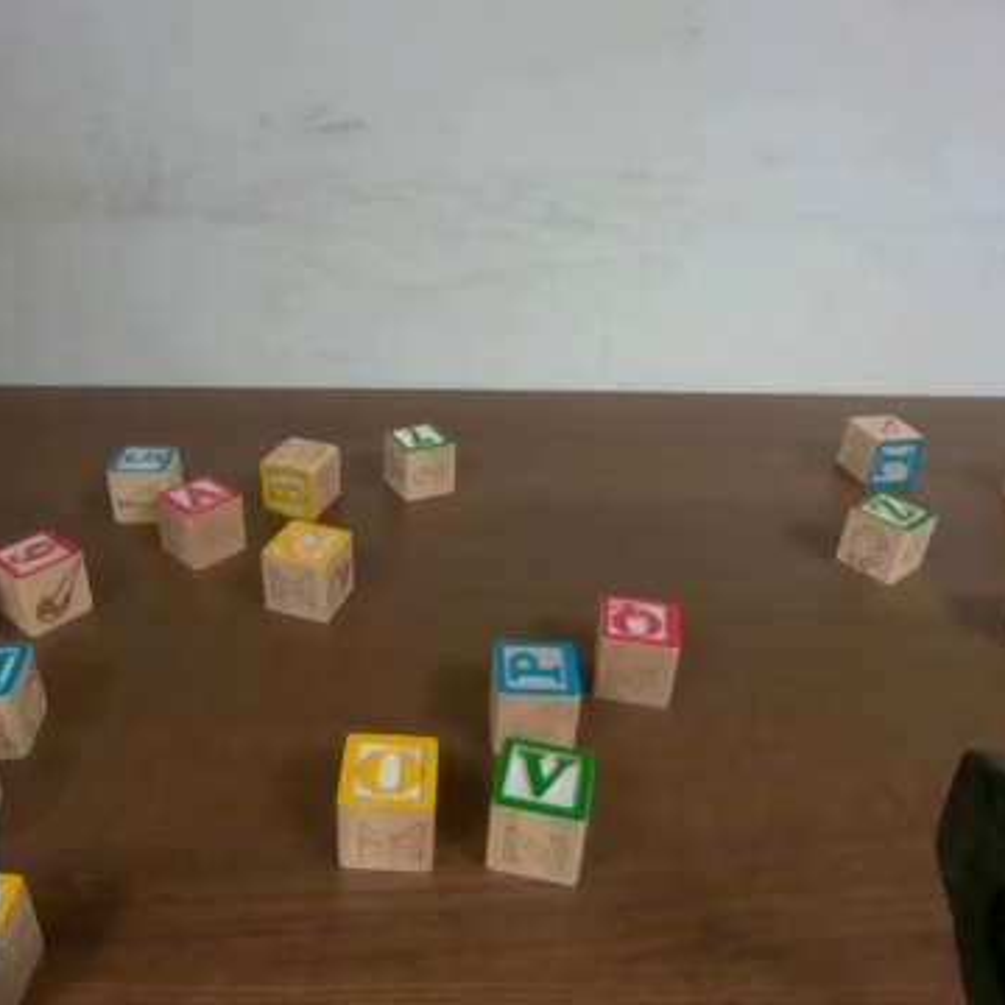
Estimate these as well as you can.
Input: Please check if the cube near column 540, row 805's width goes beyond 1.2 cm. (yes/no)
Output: yes
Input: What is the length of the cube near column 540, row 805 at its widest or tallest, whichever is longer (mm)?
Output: Somewhere around 41 mm.
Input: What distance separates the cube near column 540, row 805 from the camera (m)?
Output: Its depth is about 0.275 m.
